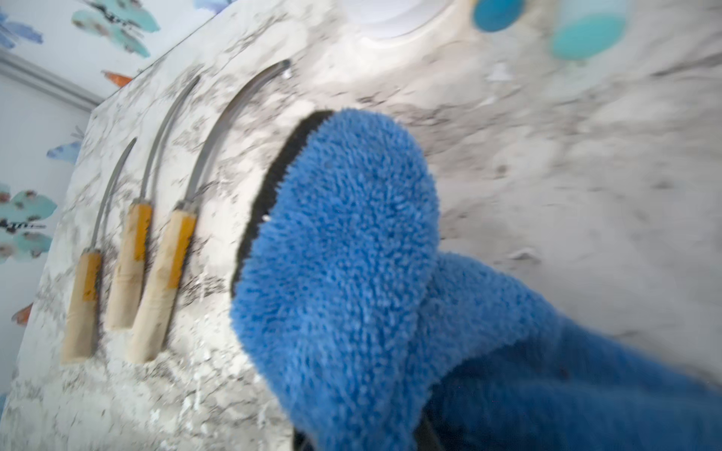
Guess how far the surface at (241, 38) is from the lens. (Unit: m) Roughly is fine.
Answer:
0.29m.
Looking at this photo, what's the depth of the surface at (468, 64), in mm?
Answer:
148mm.
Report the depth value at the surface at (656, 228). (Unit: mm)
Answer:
97mm.
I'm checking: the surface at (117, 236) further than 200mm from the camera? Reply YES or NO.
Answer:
YES.
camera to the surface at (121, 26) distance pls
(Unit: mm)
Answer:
404mm.
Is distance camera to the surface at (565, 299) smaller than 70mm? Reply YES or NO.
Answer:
NO.
